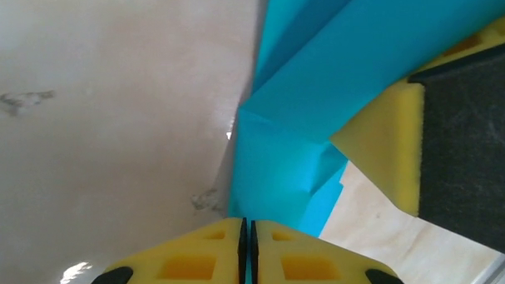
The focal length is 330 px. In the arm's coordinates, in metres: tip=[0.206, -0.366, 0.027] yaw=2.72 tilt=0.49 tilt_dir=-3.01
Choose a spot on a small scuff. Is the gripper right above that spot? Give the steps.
Small scuff: at (13, 103)
Going straight down, the gripper lands at: (238, 220)
Gap right in the image ≈ -0.054 m
Gap up in the image ≈ 0.039 m
Image right, in the arm's axes = (cos(yaw), sin(yaw)) = (cos(2.72), sin(2.72)) = (-0.912, 0.409)
Image up, in the arm's axes = (-sin(yaw), cos(yaw)) = (-0.409, -0.912)
Move = gap right × image right + gap up × image up = -0.054 × (-0.912, 0.409) + 0.039 × (-0.409, -0.912) = (0.033, -0.058) m
New position = tip + move = (0.206, -0.366) + (0.033, -0.058) = (0.239, -0.424) m
Length of the move = √(0.033² + (-0.058)²) = 0.067 m
Lined up (within 0.02 m)? 0.067 ≥ 0.02, so no
